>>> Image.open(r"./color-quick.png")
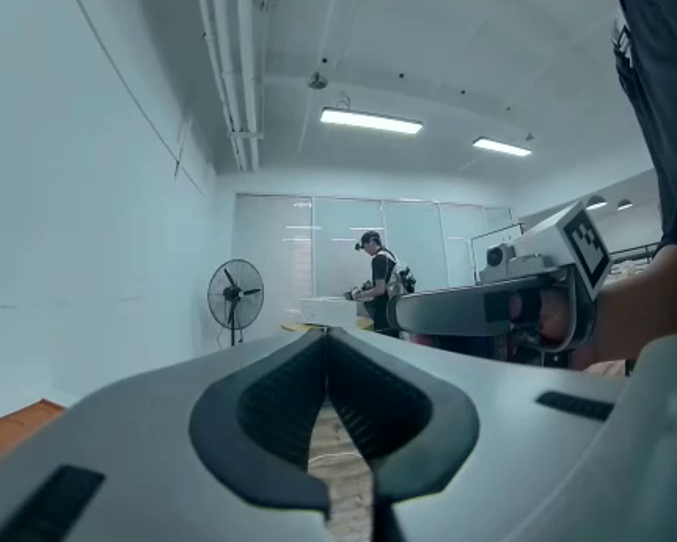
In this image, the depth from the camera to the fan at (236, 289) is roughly 2.59 m.
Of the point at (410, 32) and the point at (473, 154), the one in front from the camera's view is the point at (410, 32).
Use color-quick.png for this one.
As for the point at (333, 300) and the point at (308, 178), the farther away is the point at (308, 178).
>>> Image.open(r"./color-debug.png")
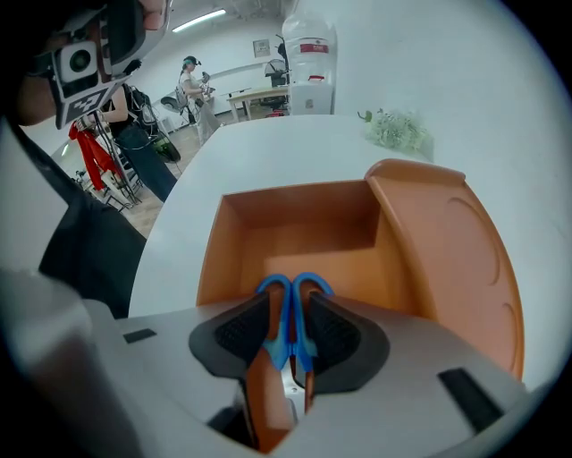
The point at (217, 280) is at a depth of 0.09 m.
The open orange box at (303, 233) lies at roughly 0.14 m from the camera.
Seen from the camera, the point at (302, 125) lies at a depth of 0.31 m.
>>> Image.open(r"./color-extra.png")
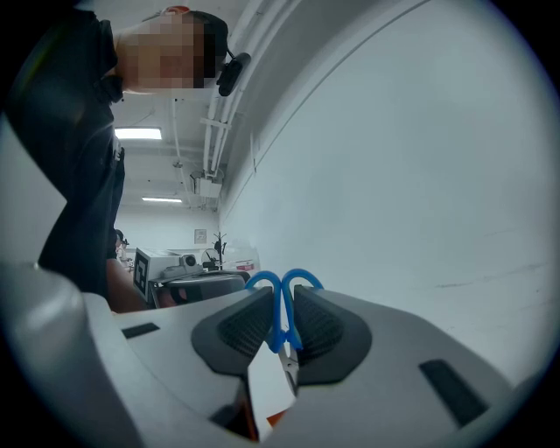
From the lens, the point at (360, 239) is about 0.43 m away.
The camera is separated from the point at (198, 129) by 1.66 m.
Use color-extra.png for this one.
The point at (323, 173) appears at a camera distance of 0.59 m.
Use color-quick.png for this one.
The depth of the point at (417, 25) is 1.59 m.
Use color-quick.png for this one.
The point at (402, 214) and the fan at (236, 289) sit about 2.60 m from each other.
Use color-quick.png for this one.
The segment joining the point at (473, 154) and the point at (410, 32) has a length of 2.98 m.
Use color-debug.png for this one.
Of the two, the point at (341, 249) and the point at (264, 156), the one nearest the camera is the point at (341, 249).
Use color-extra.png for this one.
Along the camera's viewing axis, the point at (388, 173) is 0.34 m out.
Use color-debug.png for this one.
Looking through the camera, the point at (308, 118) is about 0.34 m away.
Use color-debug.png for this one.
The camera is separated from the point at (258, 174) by 0.20 m.
